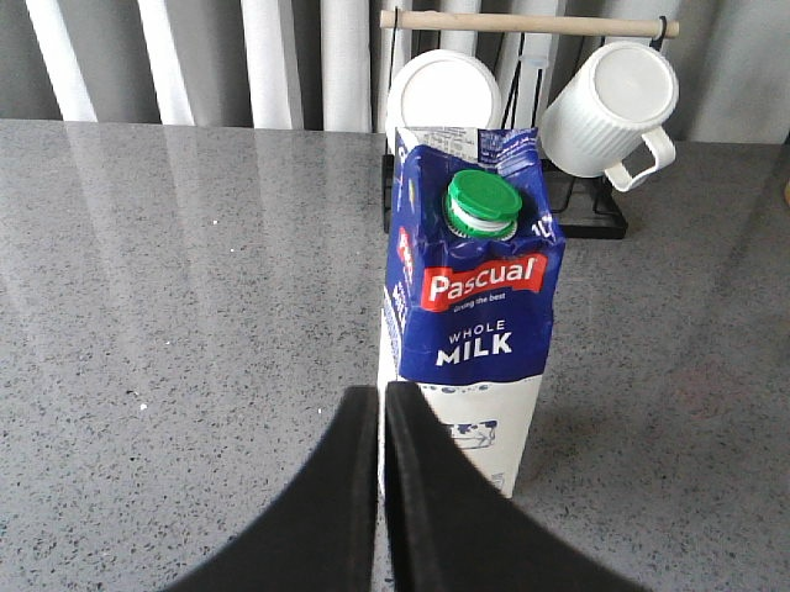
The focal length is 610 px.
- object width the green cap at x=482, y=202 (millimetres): 29
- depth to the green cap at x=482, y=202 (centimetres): 24
